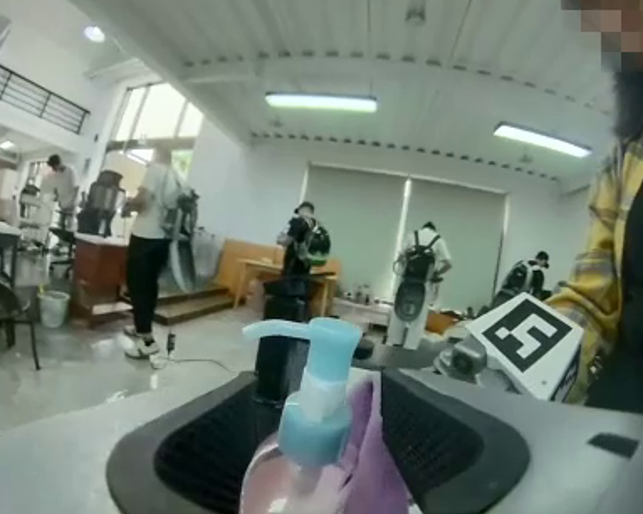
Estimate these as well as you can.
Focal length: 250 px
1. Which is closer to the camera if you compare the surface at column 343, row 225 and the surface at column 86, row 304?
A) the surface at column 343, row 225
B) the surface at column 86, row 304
B)
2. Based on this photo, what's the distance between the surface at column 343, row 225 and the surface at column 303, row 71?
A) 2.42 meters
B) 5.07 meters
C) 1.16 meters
A)
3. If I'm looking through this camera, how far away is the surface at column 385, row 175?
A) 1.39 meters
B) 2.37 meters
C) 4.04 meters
C)
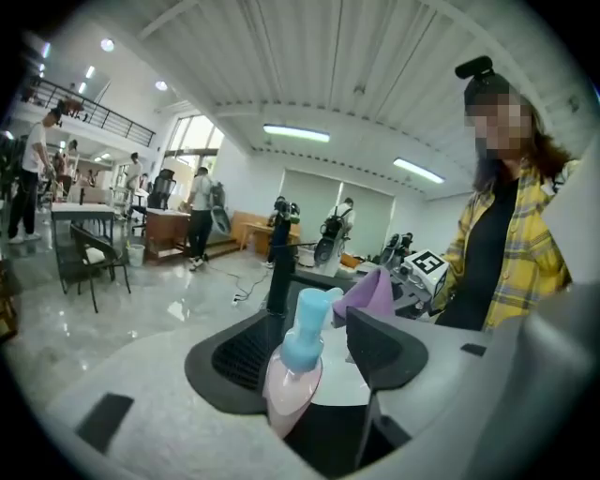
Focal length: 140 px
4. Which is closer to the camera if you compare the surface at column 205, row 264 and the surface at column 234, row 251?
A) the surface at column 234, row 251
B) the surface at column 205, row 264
B)
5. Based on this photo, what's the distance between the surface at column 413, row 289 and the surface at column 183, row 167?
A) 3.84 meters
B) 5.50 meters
B)
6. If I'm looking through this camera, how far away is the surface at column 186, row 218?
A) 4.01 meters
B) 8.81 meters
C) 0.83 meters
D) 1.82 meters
D)
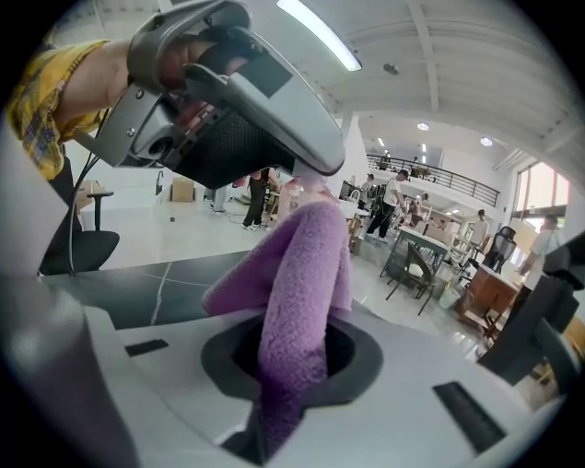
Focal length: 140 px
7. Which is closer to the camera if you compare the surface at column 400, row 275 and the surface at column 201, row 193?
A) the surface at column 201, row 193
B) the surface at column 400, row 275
B)
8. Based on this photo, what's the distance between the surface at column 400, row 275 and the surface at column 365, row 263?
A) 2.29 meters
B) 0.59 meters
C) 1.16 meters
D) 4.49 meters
B)
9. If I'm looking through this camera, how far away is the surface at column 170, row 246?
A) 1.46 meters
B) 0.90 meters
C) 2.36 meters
A)
